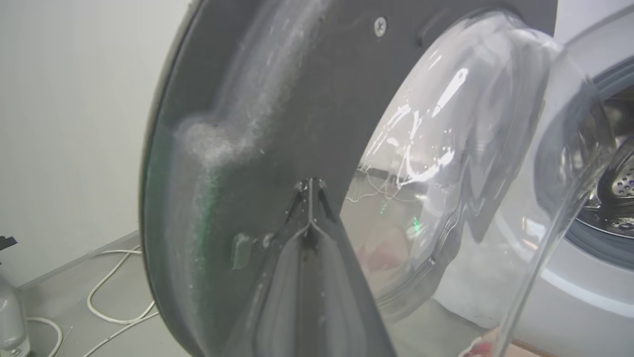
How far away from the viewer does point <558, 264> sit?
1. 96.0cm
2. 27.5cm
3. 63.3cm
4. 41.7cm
4. 41.7cm
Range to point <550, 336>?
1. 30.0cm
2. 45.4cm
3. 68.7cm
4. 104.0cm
2. 45.4cm
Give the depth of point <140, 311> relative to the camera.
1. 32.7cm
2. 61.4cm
2. 61.4cm
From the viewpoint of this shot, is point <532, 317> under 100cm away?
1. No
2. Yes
2. Yes
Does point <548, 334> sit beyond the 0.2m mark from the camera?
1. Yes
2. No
1. Yes
